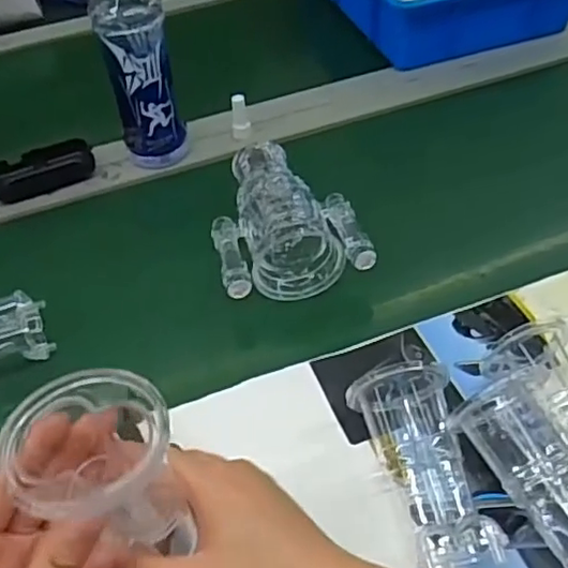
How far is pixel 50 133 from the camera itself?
3.337 feet

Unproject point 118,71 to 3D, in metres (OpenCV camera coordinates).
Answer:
(-0.161, -0.207, 0.647)

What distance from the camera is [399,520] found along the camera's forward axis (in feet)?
1.410

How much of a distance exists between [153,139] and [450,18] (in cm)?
39.8

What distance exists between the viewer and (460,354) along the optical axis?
1.737 ft

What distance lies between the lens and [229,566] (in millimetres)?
291

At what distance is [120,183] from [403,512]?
472 millimetres

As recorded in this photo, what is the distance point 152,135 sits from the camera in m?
0.694

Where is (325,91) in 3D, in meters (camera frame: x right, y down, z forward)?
(0.050, -0.234, 0.811)

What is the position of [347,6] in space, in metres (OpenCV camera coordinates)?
(0.087, -0.378, 0.911)

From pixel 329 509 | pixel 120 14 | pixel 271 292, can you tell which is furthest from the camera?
pixel 120 14

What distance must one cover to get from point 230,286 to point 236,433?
0.390 ft

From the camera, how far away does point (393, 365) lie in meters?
0.462

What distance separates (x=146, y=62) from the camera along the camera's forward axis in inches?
25.40

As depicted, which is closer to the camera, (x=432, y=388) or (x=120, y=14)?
(x=432, y=388)

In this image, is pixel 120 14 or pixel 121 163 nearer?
pixel 120 14

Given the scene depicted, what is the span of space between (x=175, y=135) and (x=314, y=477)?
389 millimetres

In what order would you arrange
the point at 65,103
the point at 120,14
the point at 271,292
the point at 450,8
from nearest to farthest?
1. the point at 271,292
2. the point at 120,14
3. the point at 450,8
4. the point at 65,103

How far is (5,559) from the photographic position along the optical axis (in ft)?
0.984

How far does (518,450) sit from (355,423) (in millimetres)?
114

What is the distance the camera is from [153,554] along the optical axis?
1.012 feet

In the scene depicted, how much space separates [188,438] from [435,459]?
7.46 inches

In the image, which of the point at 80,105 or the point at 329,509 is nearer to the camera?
the point at 329,509
